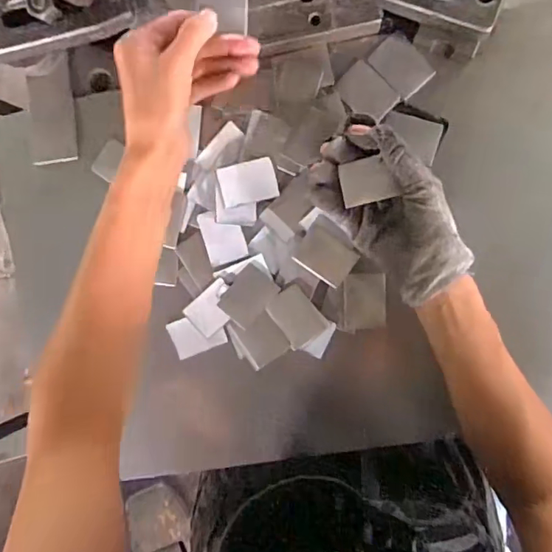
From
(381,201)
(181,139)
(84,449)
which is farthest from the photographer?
(381,201)

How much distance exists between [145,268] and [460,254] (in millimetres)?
221

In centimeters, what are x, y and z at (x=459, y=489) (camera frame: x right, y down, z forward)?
(17.3, 20.2, 48.0)

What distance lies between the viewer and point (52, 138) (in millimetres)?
476

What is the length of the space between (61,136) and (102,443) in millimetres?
294

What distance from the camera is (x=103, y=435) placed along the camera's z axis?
12.56 inches

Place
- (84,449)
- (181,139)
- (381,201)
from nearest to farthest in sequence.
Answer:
1. (84,449)
2. (181,139)
3. (381,201)

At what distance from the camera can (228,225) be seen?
1.468 feet

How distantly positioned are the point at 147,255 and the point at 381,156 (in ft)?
0.612

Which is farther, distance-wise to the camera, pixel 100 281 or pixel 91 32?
pixel 91 32

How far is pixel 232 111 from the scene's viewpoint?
17.68 inches

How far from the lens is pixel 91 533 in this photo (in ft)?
0.948

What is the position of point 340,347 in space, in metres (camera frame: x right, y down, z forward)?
(0.060, 0.066, 0.474)

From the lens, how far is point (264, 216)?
44.6 cm

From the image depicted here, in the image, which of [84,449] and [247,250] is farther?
[247,250]

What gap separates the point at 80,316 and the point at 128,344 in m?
0.036

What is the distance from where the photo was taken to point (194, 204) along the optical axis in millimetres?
453

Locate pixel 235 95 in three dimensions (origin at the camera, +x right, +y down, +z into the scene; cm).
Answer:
(-3.6, -15.7, 45.1)

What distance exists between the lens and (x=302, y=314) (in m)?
0.445

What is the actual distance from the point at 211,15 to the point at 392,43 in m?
0.164

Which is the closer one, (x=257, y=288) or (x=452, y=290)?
(x=452, y=290)

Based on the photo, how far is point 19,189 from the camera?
48.4 centimetres

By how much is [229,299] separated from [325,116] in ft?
0.578
